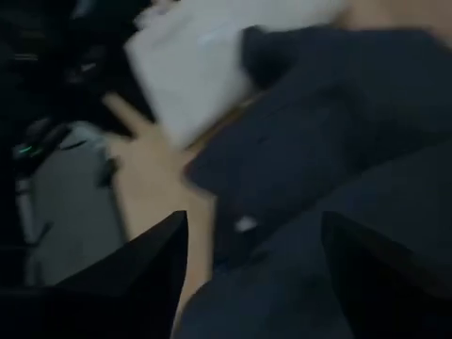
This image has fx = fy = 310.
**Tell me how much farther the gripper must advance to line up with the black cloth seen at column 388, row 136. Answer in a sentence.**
Looking down the gripper's axis, the fingertips are behind the black cloth seen at column 388, row 136 by 0.170 m.

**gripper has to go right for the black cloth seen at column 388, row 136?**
yes

